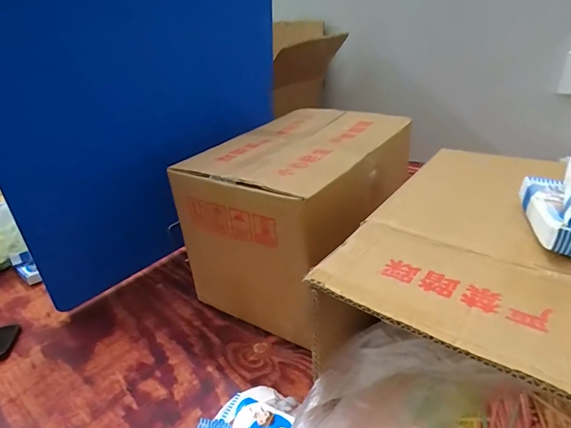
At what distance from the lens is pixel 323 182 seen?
0.49 meters

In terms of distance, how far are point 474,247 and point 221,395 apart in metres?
0.39

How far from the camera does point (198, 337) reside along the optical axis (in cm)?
63.0

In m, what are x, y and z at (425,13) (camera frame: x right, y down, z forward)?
(0.469, -0.673, 1.262)

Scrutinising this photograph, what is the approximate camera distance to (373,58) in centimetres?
134.6

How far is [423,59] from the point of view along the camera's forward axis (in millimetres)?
1357

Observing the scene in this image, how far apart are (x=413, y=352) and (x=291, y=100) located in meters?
0.84

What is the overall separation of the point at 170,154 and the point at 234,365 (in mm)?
393

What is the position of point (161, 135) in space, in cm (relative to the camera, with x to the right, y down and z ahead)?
(-20.5, -12.9, 62.1)

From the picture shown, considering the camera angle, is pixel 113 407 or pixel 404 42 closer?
pixel 113 407

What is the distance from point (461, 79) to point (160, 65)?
1316 mm

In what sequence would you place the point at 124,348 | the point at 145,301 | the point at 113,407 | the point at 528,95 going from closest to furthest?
the point at 113,407, the point at 124,348, the point at 145,301, the point at 528,95

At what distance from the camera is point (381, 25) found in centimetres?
126.9

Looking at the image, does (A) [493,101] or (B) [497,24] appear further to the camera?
(A) [493,101]

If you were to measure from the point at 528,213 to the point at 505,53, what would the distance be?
1.30m

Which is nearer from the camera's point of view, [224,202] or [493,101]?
[224,202]

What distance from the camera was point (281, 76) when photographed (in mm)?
967

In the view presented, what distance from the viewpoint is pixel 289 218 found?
0.48 m

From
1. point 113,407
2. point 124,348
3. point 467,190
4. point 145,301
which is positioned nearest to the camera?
point 467,190

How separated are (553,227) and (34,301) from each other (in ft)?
2.75

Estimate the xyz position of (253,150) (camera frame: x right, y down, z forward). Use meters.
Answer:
(-0.052, -0.105, 0.623)

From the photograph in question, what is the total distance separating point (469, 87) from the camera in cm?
144.6

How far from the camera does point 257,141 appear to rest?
668 mm
